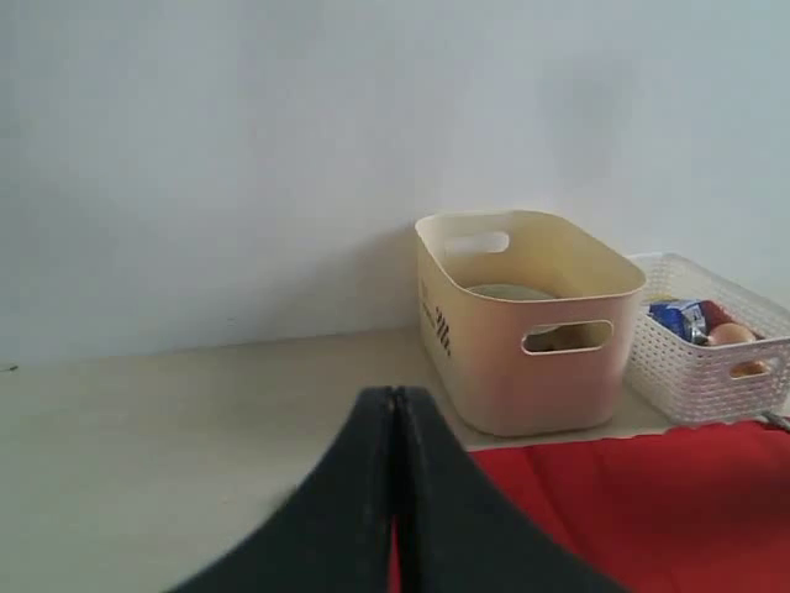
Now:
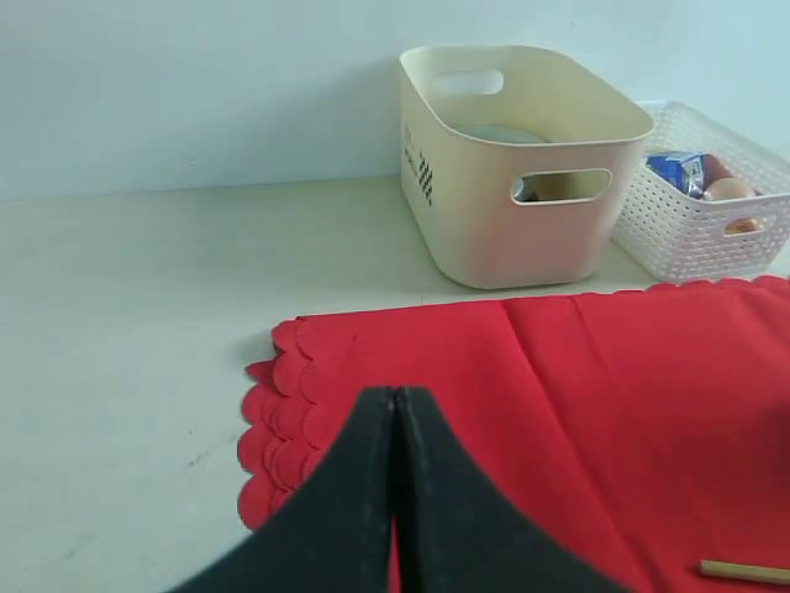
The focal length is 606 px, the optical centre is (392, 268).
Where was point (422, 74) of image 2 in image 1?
[436, 238]
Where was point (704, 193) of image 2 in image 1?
[707, 337]
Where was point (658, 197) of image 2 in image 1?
[662, 343]
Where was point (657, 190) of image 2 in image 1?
[660, 337]
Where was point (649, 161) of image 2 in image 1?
[652, 309]
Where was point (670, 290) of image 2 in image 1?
[687, 433]
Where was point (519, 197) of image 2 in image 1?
[530, 347]
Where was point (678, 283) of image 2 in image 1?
[694, 426]
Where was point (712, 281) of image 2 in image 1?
[728, 423]
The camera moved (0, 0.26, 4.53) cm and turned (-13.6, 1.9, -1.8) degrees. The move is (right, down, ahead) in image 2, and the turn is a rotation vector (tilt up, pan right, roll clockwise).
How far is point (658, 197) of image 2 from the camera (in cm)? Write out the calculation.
Same point in image 1: (662, 343)
Lens distortion: small
Corrected for the turn = (662, 343) rotated by (13.6, -1.9, 1.8) degrees = (637, 206)
Shift in x = 637 - 658 = -21 px
Pixels from centre = 637 - 392 = 245 px
Depth = (focal length * move right - pixels from centre * move ahead) / shift = (606 * 0 - 245 * 4.53) / (-21) = (0 - 1109.85) / (-21) = -1109.85 / (-21) = 52.8 cm
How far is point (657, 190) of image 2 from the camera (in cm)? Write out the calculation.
Same point in image 1: (660, 337)
Lens distortion: small
Corrected for the turn = (660, 337) rotated by (13.6, -1.9, 1.8) degrees = (636, 201)
Shift in x = 636 - 657 = -21 px
Pixels from centre = 636 - 392 = 244 px
Depth = (focal length * move right - pixels from centre * move ahead) / shift = (606 * 0 - 244 * 4.53) / (-21) = (0 - 1105.32) / (-21) = -1105.32 / (-21) = 52.6 cm
